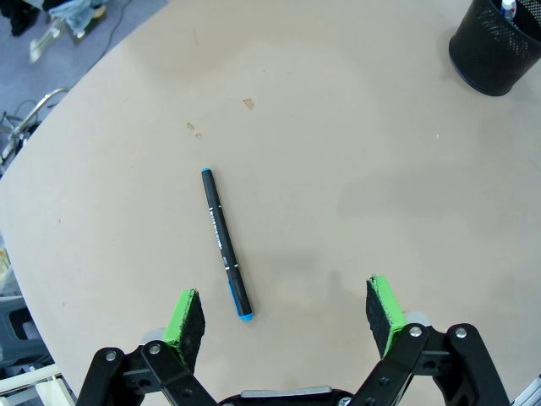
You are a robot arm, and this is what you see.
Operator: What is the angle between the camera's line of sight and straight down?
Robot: 12 degrees
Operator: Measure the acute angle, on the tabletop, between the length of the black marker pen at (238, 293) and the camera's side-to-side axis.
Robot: 73 degrees
